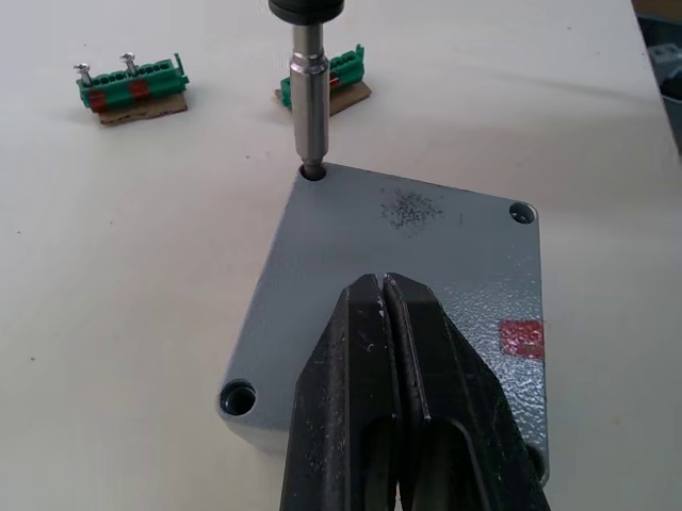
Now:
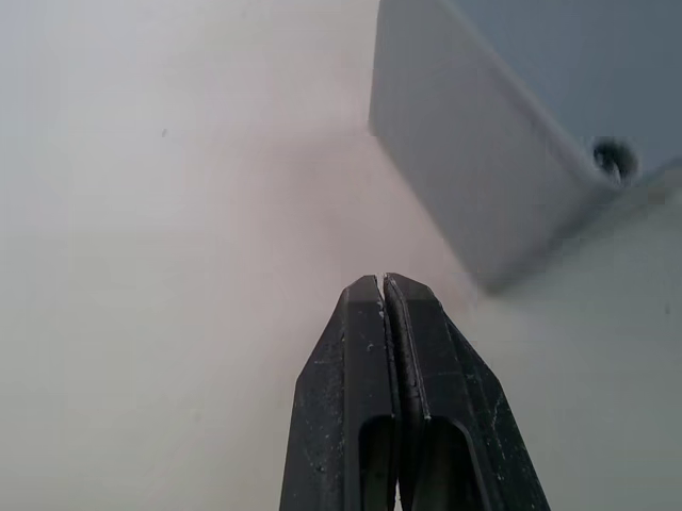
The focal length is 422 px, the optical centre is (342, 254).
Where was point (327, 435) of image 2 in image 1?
on the gripper
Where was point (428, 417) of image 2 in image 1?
on the gripper
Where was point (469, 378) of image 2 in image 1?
on the gripper
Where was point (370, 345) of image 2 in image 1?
on the gripper
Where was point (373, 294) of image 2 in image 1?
on the gripper
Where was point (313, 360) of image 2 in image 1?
on the gripper
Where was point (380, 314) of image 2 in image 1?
on the gripper
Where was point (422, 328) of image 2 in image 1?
on the gripper
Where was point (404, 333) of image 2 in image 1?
on the gripper
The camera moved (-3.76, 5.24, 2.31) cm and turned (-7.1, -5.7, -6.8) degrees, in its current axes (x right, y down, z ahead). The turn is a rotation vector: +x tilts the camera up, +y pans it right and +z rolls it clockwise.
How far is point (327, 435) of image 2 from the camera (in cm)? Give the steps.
Same point in image 1: it moves with the camera, so can't triangulate
Depth by eye ≈ 5.8 cm
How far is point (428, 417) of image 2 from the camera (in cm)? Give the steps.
Same point in image 1: it moves with the camera, so can't triangulate
Depth by eye ≈ 5.7 cm
